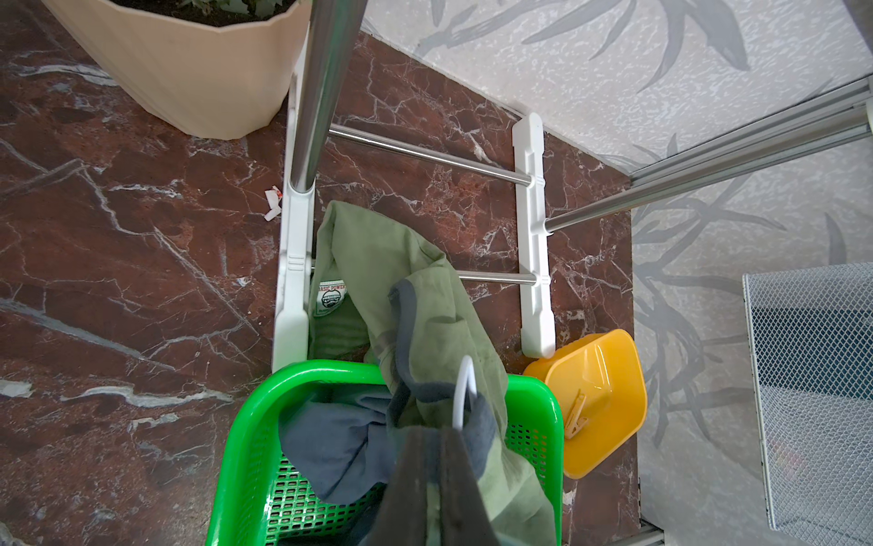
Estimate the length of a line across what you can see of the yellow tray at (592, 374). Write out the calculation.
Actual span ≈ 17.7 cm
Edges: (572, 343), (616, 448)
Apparent span = sqrt((616 - 572)^2 + (448 - 343)^2) = 114 px
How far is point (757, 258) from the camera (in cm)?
56.7
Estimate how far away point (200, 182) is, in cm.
32.9
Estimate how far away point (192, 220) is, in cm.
32.1
